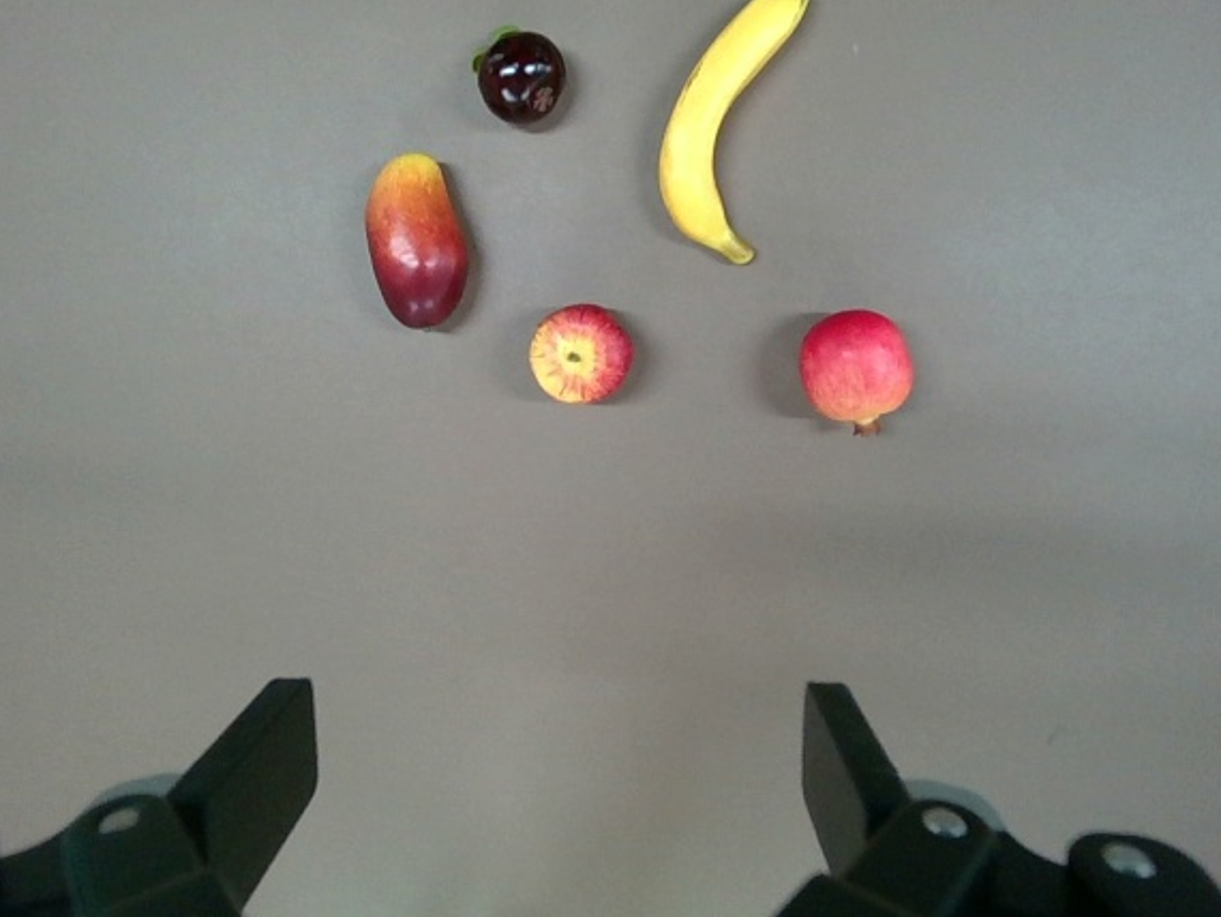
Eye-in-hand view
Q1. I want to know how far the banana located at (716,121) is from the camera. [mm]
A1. It's 569 millimetres away.

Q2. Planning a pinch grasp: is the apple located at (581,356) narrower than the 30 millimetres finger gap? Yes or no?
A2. no

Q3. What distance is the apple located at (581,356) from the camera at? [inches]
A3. Close to 22.1 inches.

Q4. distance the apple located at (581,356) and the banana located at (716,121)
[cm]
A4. About 18.7 centimetres, straight-line.

